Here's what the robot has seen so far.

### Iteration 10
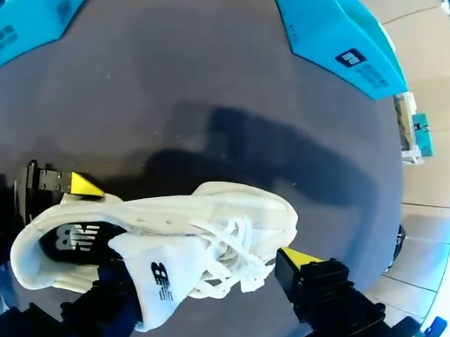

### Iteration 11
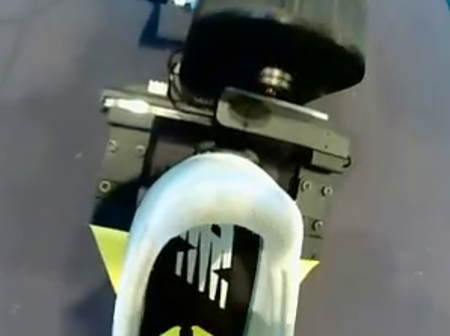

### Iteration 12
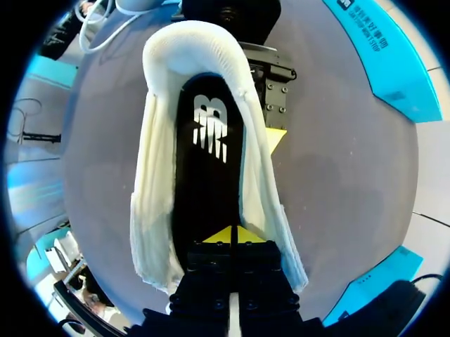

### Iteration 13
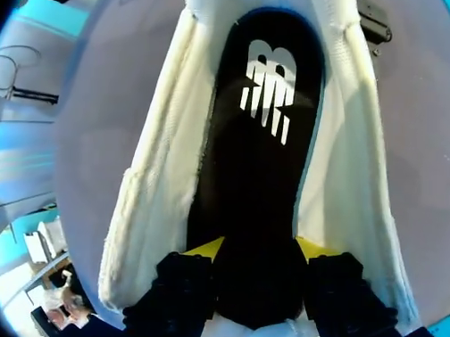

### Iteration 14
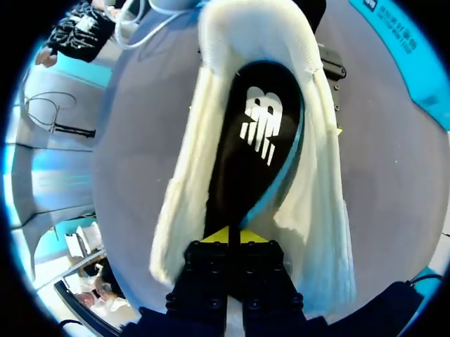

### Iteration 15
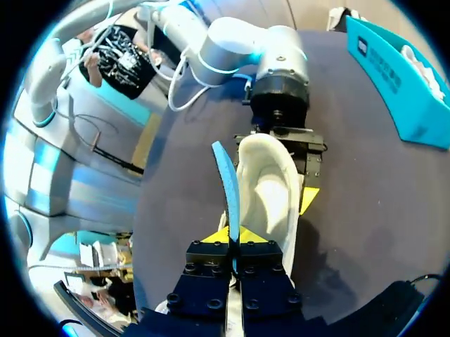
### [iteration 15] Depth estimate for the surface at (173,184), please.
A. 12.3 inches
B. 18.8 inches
A

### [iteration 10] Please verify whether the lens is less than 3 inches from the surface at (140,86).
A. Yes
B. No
B

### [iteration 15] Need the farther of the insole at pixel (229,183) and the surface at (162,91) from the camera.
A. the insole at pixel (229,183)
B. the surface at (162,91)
B

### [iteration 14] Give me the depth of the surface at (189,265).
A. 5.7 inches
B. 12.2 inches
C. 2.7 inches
C

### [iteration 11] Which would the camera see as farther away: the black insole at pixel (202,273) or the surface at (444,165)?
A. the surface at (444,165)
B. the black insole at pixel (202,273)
A

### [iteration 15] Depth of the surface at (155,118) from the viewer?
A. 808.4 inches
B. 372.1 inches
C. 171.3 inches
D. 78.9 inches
D

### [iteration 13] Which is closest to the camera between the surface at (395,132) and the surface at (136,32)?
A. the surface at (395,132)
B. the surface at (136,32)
A

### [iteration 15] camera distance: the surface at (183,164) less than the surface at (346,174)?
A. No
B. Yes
A

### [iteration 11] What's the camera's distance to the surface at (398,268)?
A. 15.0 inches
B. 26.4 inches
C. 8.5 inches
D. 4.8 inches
C

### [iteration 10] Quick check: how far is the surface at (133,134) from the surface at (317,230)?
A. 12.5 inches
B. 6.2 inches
A

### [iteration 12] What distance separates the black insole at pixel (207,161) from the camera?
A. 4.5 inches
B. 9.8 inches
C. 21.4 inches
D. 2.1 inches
A

